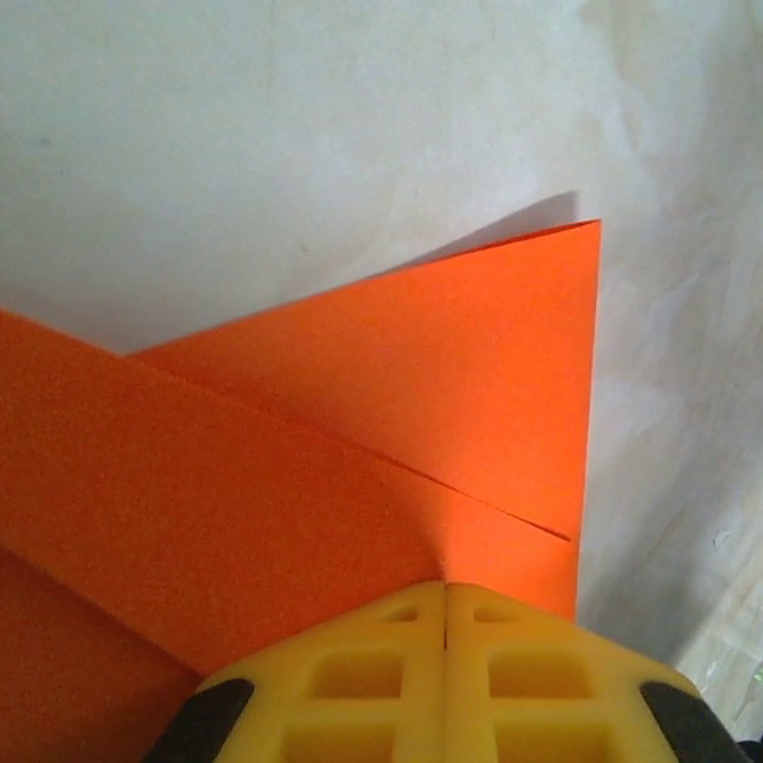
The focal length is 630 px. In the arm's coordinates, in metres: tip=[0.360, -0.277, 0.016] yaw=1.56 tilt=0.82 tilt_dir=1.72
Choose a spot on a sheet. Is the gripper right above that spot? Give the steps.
Sheet: at (339, 429)
Where the gripper would land: (438, 610)
Offset right in the picture ≈ -0.017 m
Offset up in the picture ≈ 0.035 m
Picture right, in the arm's axes = (cos(yaw), sin(yaw)) = (cos(1.56), sin(1.56)) = (0.011, 1.000)
Picture up, in the arm's axes = (-sin(yaw), cos(yaw)) = (-1.000, 0.011)
Move = offset right × picture right + offset up × picture up = -0.017 × (0.011, 1.000) + 0.035 × (-1.000, 0.011) = (-0.035, -0.017) m
Target = tip + move = (0.360, -0.277) + (-0.035, -0.017) = (0.325, -0.294) m
Distance to move = √((-0.035)² + (-0.017)²) = 0.039 m
Lined up (within 0.02 m)? 0.039 ≥ 0.02, so no
